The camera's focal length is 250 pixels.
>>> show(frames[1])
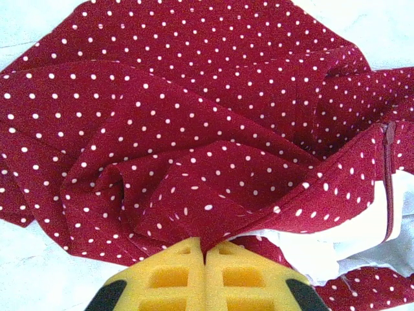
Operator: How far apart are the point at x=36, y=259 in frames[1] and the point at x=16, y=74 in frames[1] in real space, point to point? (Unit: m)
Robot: 0.133
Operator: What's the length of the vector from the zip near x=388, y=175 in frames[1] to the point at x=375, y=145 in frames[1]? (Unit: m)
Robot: 0.031
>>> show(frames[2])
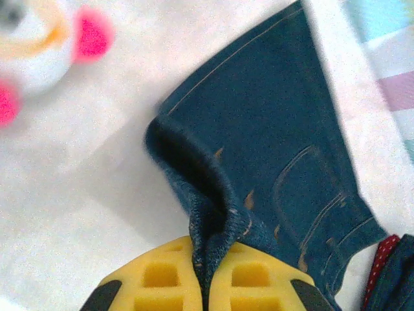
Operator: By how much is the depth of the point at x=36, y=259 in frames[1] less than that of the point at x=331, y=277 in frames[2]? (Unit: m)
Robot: 0.236
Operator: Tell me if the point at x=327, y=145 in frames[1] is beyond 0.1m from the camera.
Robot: Yes.
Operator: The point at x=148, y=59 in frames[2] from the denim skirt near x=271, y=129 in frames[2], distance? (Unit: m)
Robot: 0.191
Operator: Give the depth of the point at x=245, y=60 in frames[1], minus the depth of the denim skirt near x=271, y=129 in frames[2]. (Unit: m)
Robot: -0.143
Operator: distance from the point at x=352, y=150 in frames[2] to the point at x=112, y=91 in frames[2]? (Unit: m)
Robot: 0.435
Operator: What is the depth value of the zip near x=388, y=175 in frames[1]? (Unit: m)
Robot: 0.154
